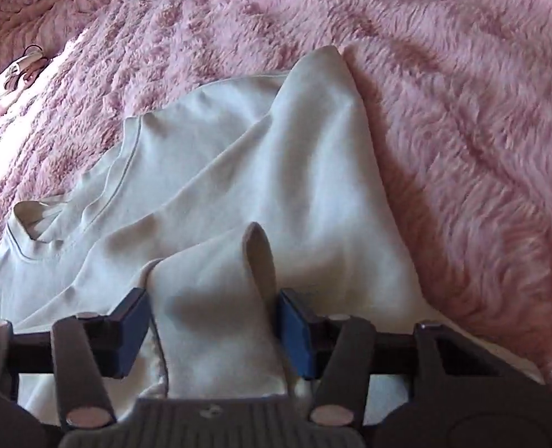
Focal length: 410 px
camera depth of pixel (472, 27): 20.9 centimeters
sleeve position in the image: (217, 301)
